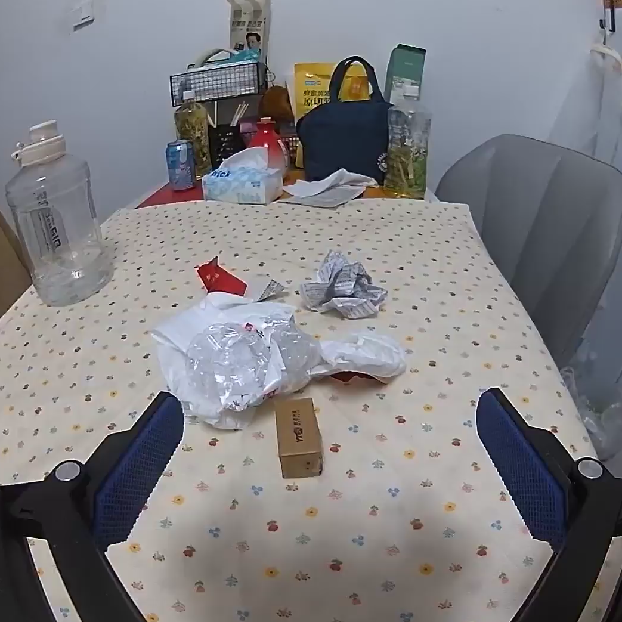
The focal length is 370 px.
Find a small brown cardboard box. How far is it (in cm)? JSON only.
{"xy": [299, 438], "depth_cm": 21.4}
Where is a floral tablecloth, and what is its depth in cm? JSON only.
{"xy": [328, 565], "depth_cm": 16.7}
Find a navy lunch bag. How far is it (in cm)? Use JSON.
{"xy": [343, 139], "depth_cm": 73.0}
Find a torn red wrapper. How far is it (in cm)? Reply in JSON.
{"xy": [218, 277], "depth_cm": 41.5}
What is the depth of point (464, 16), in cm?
82.2
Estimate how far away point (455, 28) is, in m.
0.846
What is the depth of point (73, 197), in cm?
35.0
